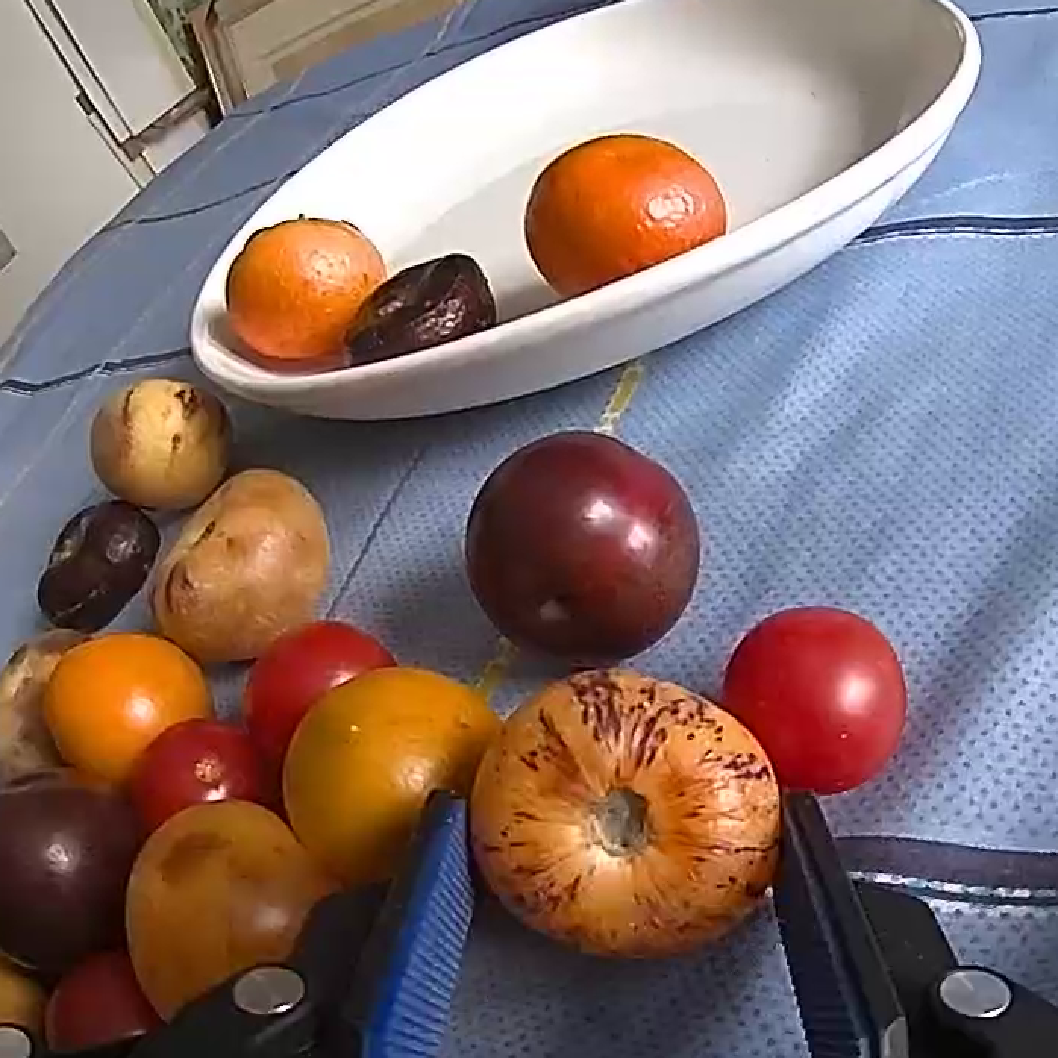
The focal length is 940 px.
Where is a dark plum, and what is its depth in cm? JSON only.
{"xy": [582, 541], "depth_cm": 14.8}
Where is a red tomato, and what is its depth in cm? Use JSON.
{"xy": [817, 696], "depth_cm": 12.6}
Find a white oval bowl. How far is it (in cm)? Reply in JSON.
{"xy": [861, 47], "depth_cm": 27.0}
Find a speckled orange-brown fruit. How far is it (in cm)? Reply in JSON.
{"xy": [626, 831], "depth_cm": 11.6}
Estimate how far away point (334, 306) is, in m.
0.239
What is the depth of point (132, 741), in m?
0.169
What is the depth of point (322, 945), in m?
0.087
